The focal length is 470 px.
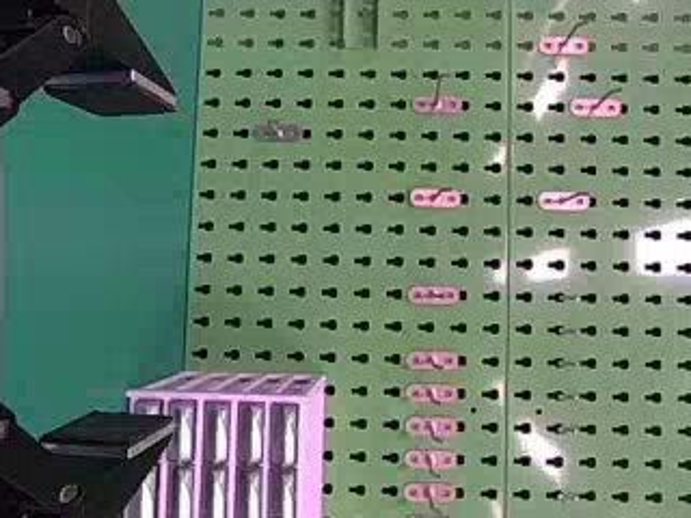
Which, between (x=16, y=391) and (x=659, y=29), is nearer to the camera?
(x=16, y=391)

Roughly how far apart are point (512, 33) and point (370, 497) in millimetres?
752

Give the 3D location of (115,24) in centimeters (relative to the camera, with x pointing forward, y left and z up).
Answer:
(12.6, 5.9, 6.1)

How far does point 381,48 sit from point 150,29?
1.081ft

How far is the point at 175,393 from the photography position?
0.579 m

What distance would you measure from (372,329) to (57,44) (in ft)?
2.062

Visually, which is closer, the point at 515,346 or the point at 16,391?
the point at 16,391

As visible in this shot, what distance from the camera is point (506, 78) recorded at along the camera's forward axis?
710 millimetres

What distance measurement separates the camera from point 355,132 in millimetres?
731

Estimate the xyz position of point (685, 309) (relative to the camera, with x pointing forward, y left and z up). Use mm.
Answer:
(658, -516, -77)

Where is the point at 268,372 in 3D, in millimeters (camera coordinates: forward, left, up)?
(723, 115, -173)

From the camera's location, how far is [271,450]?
22.19 inches

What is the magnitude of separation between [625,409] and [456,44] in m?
0.619

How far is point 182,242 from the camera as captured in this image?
0.726m

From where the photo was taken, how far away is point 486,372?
68.8 centimetres

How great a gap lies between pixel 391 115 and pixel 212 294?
394 mm

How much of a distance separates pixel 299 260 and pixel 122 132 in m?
0.299

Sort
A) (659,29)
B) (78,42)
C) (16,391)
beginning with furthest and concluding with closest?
(659,29)
(16,391)
(78,42)

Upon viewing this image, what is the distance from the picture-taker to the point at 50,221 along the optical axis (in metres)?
0.460

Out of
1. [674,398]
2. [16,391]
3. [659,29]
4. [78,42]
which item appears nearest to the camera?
[78,42]

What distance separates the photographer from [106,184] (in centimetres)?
54.3

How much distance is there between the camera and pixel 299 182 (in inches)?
28.96
